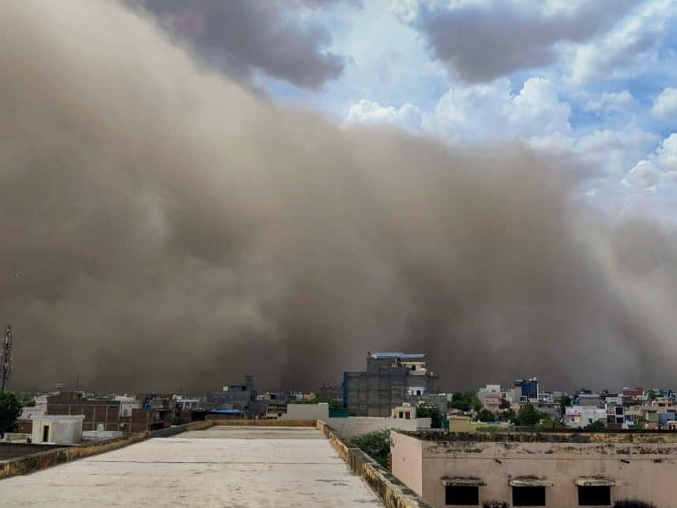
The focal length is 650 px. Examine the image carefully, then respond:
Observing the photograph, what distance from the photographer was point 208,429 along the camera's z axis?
3364 cm

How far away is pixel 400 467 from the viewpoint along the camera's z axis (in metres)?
22.5

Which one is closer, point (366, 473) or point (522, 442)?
point (366, 473)

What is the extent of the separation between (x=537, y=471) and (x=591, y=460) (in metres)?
1.69

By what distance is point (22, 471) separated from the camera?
11.7 m

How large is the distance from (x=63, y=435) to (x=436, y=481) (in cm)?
3569

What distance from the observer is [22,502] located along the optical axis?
8786 mm

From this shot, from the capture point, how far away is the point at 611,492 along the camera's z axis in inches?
752

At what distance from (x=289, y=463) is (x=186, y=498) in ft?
19.5

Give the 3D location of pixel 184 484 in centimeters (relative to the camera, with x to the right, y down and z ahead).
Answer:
(-261, 392, 1103)

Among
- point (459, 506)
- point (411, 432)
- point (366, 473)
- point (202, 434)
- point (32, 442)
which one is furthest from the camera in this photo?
point (32, 442)

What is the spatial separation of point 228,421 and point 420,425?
132 ft

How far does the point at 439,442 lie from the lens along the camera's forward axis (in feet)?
62.3

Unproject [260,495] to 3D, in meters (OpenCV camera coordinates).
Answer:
(-1.19, 3.67, 9.86)

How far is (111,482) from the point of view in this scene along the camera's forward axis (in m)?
11.1

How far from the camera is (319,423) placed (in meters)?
34.5

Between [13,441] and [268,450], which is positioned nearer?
[268,450]

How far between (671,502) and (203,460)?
13.8 metres

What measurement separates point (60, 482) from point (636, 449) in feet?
52.9

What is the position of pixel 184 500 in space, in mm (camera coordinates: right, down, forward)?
(-2214, 3537, 9321)

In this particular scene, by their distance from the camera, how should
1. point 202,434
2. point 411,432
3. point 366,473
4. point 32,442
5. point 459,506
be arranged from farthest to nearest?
point 32,442 > point 202,434 > point 411,432 > point 459,506 > point 366,473

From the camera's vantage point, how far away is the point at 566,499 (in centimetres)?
1902

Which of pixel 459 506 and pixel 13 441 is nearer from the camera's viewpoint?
pixel 459 506
